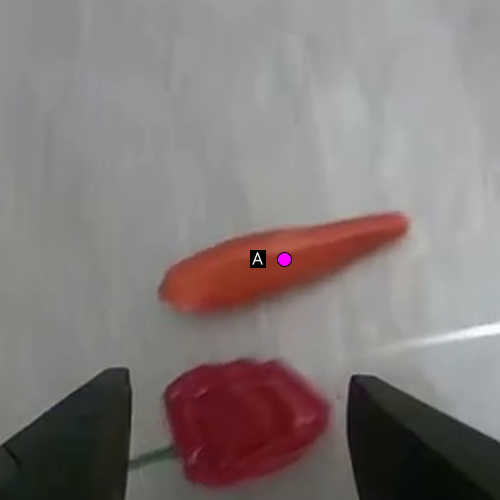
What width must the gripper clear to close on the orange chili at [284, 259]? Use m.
approximately 0.014 meters
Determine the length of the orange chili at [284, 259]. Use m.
approximately 0.060 meters
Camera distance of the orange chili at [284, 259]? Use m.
approximately 0.143 meters
